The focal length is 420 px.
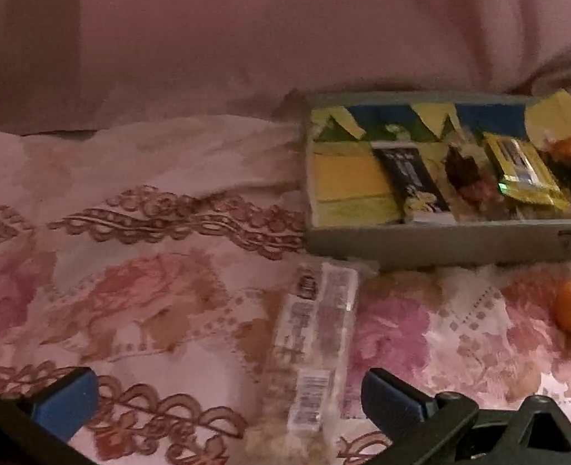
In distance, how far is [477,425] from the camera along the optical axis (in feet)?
0.270

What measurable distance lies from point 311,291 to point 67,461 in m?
0.173

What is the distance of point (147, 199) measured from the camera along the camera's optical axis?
0.314 m

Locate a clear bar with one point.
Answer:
[309, 353]

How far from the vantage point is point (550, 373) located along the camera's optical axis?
0.189 meters

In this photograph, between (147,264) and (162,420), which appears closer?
(162,420)

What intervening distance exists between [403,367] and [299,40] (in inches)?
19.39

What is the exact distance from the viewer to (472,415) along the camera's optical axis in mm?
83

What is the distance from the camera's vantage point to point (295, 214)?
1.069ft

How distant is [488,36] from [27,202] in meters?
0.597

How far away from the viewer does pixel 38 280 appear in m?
0.287

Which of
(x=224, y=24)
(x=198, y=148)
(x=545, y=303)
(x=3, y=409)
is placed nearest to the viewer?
(x=3, y=409)

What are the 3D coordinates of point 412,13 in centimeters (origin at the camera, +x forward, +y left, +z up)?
(49.9, -18.5, 30.6)

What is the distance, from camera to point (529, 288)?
0.237 meters

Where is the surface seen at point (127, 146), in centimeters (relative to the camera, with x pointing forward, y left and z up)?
(43.2, 17.4, 9.9)

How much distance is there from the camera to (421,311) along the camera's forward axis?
0.234 metres

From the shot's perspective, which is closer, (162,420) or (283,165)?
(162,420)

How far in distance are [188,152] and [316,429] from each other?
0.312 meters
